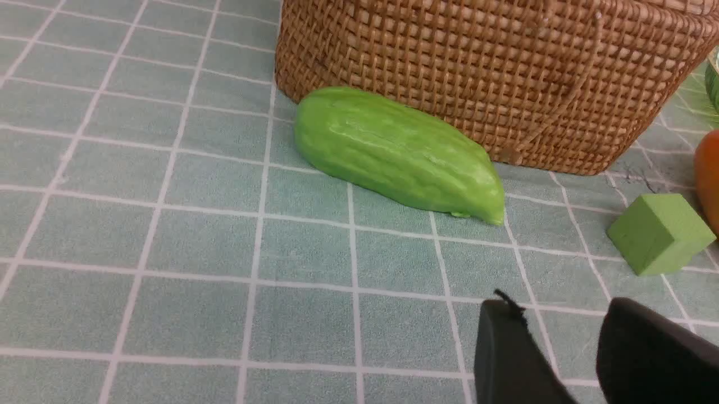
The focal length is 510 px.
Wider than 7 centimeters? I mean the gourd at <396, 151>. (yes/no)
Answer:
No
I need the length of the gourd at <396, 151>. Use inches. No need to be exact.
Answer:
5 inches
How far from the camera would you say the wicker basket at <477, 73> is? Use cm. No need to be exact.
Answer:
28 centimeters
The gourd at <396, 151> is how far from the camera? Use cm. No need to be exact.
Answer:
28 centimeters
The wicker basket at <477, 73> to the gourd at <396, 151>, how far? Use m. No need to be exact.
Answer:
0.06 meters
